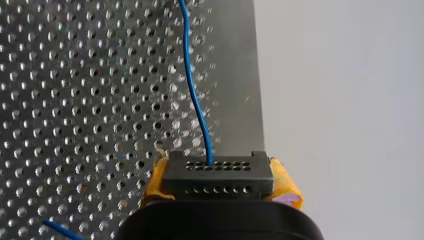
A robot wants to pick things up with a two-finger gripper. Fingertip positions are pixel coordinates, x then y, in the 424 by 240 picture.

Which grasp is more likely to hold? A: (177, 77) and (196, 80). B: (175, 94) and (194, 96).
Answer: A

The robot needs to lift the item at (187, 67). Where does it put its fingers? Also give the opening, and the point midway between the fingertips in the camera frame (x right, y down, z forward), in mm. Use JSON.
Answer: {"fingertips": [[173, 58], [199, 57]], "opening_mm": 28, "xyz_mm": [-28, -74, 315]}

